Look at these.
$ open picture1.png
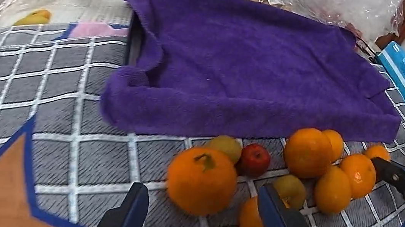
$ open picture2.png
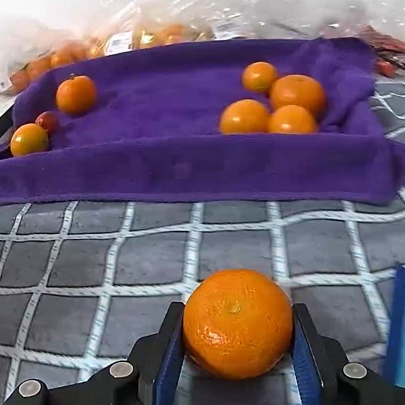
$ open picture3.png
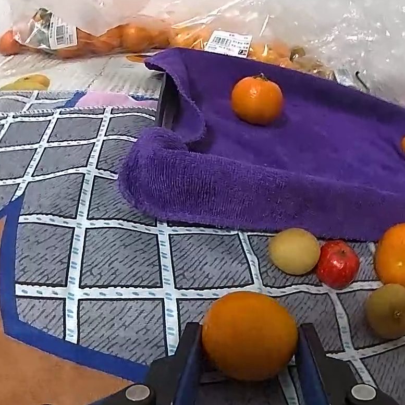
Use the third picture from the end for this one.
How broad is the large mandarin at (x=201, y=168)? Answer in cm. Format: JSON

{"estimate_cm": 4.2}

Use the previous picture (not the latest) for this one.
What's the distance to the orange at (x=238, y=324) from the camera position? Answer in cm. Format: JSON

{"estimate_cm": 9.7}

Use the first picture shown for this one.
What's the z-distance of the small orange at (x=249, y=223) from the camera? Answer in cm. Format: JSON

{"estimate_cm": 13.1}

